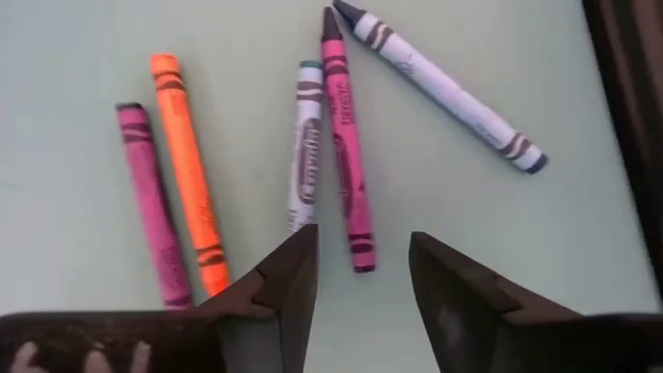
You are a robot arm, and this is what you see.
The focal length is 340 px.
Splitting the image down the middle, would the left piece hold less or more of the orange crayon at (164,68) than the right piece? more
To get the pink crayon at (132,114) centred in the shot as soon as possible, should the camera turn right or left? left
